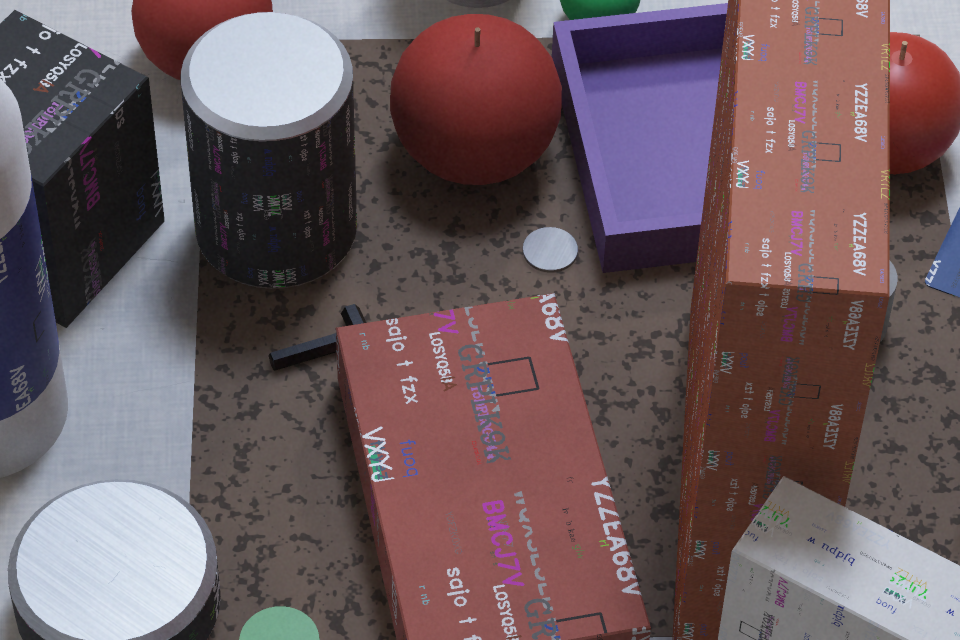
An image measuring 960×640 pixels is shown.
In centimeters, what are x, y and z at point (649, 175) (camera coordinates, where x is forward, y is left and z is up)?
(134.1, -7.9, 6.7)

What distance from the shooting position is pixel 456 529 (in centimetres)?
117.8

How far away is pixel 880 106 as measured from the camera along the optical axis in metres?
1.006

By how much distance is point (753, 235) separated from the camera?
97.0 centimetres

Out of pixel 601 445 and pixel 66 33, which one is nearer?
pixel 601 445

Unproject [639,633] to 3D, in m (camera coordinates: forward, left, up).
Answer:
(1.153, -0.064, -0.126)

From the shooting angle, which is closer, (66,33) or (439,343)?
(439,343)

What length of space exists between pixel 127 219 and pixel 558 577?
27.2 centimetres

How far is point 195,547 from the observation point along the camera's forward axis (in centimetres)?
117.4

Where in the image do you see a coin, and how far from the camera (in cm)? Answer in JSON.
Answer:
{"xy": [550, 249], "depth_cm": 131.5}

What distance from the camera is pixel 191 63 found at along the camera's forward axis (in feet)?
4.052

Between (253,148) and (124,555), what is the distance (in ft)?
0.597

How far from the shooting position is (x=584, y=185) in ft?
4.370

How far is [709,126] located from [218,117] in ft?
0.858

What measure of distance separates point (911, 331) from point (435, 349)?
0.221 m

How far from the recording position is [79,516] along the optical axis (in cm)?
118.3

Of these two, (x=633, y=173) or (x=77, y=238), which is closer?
(x=77, y=238)

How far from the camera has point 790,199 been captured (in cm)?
98.0

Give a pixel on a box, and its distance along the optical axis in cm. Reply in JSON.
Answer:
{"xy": [83, 157], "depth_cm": 122.6}
